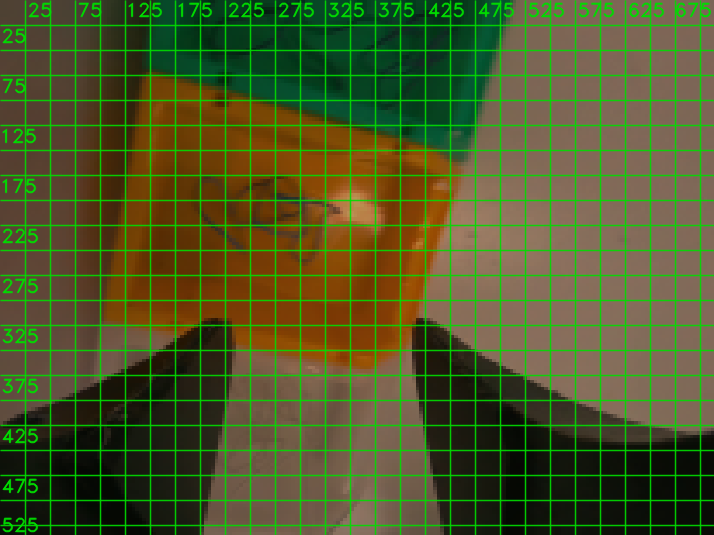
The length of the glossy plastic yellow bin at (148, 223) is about 17.5 cm.
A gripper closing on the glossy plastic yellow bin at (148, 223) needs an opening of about 11.9 cm.
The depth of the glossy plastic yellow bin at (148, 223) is 24.6 cm.
